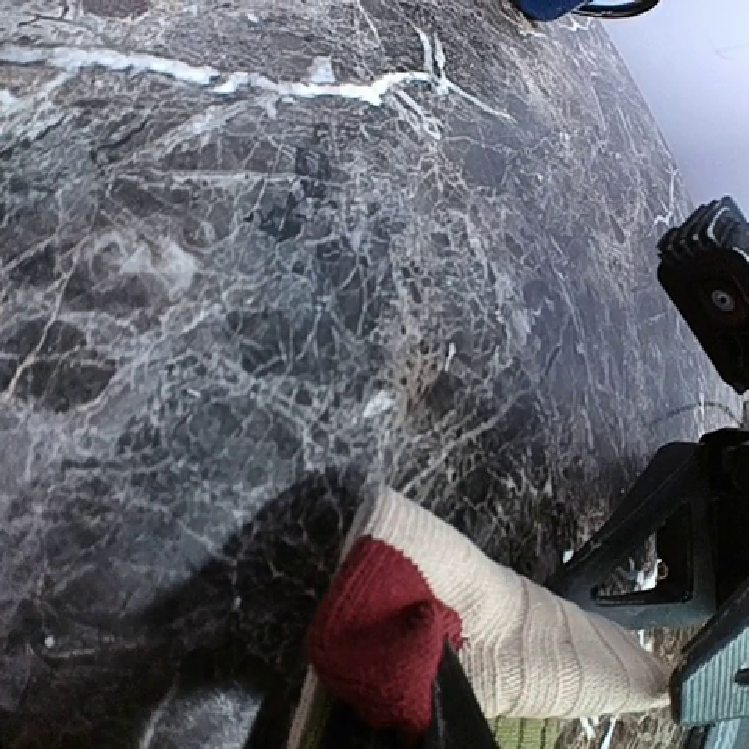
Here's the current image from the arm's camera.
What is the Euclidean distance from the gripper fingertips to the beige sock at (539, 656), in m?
0.028
